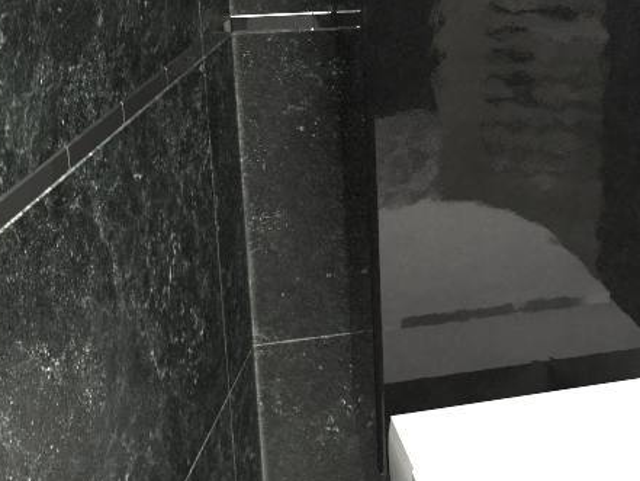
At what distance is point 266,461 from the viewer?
2268 millimetres

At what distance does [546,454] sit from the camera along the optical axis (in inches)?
69.2

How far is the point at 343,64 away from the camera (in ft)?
6.52

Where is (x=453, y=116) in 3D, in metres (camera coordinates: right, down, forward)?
(0.19, -0.18, 1.85)

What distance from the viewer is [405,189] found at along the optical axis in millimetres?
1877

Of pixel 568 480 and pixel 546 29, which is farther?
pixel 546 29

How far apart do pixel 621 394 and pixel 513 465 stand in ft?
0.98

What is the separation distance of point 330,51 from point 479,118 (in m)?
0.30

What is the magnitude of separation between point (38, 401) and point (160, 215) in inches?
16.5

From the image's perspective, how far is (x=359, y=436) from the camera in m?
2.28

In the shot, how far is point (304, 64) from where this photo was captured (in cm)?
204

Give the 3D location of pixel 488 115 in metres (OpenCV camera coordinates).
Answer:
(0.24, -0.18, 1.86)

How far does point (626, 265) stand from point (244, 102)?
0.65 metres

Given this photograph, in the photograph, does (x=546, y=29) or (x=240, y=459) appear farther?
(x=240, y=459)

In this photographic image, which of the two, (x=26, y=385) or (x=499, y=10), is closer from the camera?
(x=26, y=385)

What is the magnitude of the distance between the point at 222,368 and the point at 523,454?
488mm

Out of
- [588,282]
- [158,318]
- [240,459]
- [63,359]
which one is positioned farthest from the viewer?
[240,459]

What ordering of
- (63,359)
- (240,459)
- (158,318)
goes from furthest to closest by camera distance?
(240,459), (158,318), (63,359)

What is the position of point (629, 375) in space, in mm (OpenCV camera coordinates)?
(503, 225, 2048)

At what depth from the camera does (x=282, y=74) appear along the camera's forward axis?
204 centimetres

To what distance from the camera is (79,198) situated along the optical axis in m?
1.38

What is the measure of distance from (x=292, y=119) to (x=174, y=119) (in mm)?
381

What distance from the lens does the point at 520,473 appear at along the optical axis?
1.72 meters
